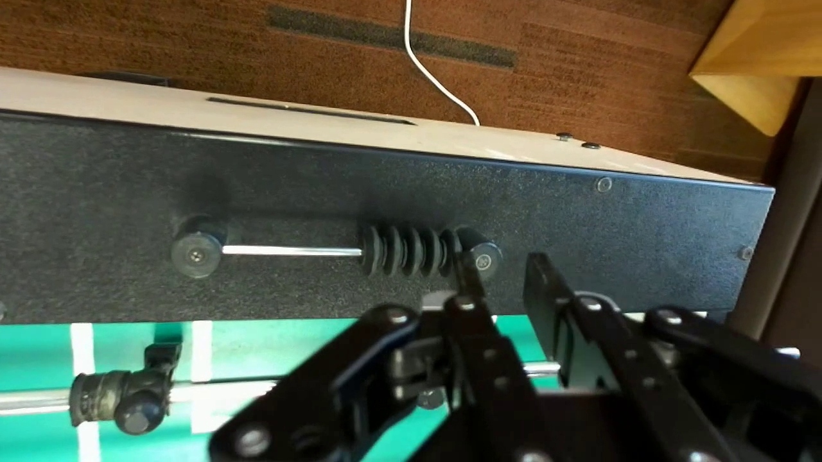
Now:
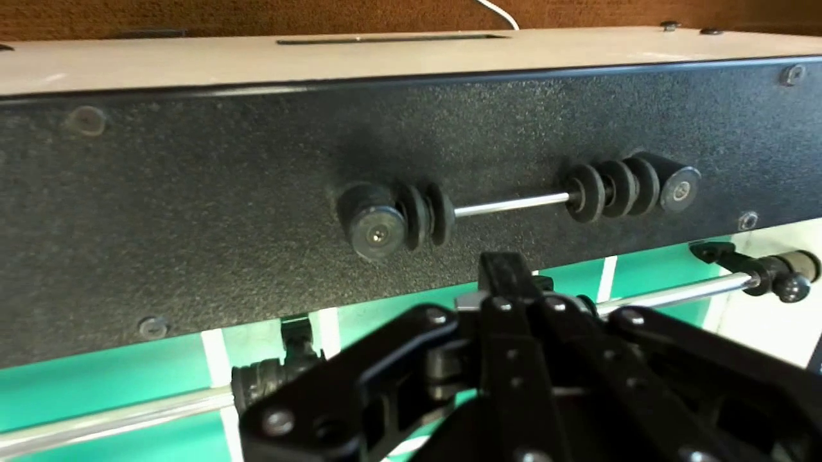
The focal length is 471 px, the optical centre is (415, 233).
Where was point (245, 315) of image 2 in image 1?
[81, 314]
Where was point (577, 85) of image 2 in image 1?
[404, 165]
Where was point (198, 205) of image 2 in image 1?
[52, 210]
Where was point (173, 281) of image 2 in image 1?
[19, 272]
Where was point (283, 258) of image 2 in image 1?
[124, 268]
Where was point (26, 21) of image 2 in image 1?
[21, 49]
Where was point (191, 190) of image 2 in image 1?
[47, 197]
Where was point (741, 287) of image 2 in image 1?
hidden
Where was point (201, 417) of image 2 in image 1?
[59, 427]
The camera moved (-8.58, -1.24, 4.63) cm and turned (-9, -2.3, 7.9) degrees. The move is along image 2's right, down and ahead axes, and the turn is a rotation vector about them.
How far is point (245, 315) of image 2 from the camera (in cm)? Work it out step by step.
In image 1: (81, 314)
Lens distortion: small
Without the rotation = (81, 314) rotated by (9, 2.3, -7.9) degrees = (124, 280)
Disparity in x = 124 - 245 = -121 px
Pixels from centre = 124 - 415 = -291 px
Depth = (focal length * move right - pixels from centre * move ahead) / disparity = (471 * (-8.58) - (-291) * 4.63) / (-121) = (-4041.18 - (-1347.33)) / (-121) = -2693.85 / (-121) = 22.3 cm
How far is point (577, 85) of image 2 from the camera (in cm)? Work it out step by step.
In image 1: (404, 165)
Lens distortion: small
Without the rotation = (404, 165) rotated by (9, 2.3, -7.9) degrees = (408, 88)
Disparity in x = 408 - 577 = -169 px
Pixels from centre = 408 - 415 = -7 px
Depth = (focal length * move right - pixels from centre * move ahead) / disparity = (471 * (-8.58) - (-7) * 4.63) / (-169) = (-4041.18 - (-32.41)) / (-169) = -4008.77 / (-169) = 23.7 cm
